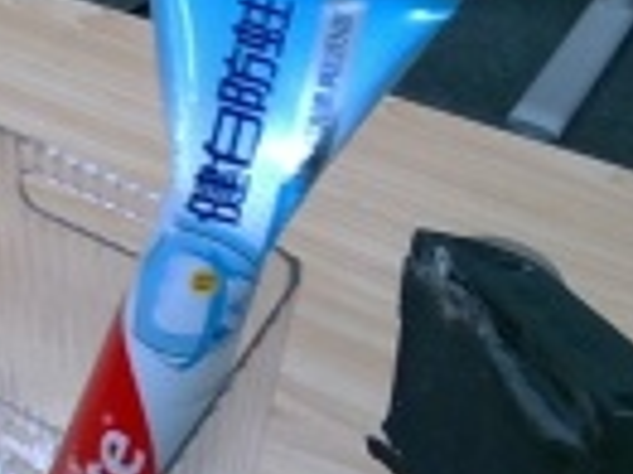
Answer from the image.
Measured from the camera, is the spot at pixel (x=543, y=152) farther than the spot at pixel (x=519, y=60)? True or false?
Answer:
false
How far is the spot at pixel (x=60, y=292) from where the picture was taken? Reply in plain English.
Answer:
It's about 28.4 cm away.
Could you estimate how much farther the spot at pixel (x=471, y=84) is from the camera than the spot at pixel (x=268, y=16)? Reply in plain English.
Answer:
134.9 cm behind.
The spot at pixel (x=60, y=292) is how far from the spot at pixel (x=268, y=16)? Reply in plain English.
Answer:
Looks like 12.2 cm.
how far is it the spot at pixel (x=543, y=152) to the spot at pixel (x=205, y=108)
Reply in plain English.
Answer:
It comes to 28.3 cm.
